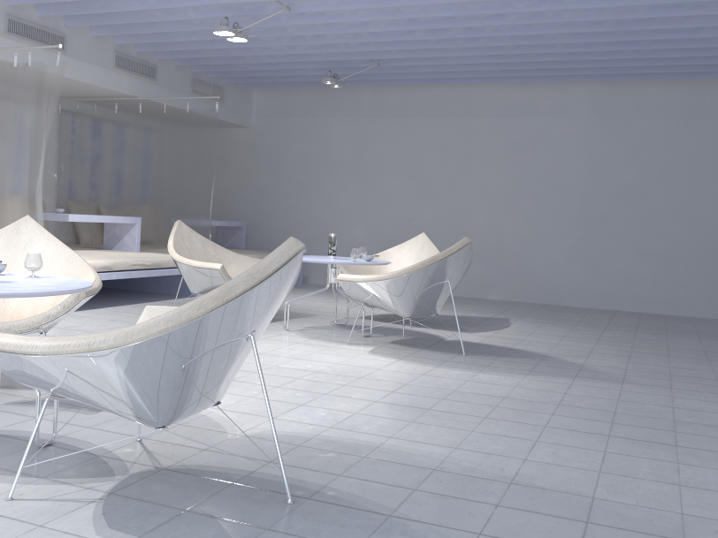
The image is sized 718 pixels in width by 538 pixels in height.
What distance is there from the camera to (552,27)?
6.47m

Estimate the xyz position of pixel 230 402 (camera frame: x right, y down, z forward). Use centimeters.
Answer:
(-56, 58, 340)

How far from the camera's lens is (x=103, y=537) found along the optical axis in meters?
1.92

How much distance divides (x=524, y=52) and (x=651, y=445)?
194 inches

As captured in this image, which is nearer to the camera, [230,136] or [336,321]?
[336,321]

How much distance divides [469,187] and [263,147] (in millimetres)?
2803

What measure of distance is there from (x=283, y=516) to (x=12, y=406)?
1516 mm

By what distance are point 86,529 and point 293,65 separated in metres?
7.09

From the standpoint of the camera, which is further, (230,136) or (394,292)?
(230,136)

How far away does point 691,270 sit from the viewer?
28.0 ft

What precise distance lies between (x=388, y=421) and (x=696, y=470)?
114 centimetres

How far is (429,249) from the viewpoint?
681 cm

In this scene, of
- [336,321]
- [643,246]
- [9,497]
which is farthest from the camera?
[643,246]

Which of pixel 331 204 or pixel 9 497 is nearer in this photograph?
pixel 9 497

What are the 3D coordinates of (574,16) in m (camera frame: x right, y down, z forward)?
(1.66, -1.95, 6.08)

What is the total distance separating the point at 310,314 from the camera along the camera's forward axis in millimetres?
6788

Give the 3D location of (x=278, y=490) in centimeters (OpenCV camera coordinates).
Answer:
(-24, 66, 234)

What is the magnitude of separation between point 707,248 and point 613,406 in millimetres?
5359

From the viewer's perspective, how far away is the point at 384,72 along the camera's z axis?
848 centimetres

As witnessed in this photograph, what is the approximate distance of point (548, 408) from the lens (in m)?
3.68

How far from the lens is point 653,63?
24.7ft

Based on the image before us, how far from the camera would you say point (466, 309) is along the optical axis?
7.93 m

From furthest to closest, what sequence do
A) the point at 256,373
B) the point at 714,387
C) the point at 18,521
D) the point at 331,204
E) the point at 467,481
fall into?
the point at 331,204, the point at 714,387, the point at 256,373, the point at 467,481, the point at 18,521
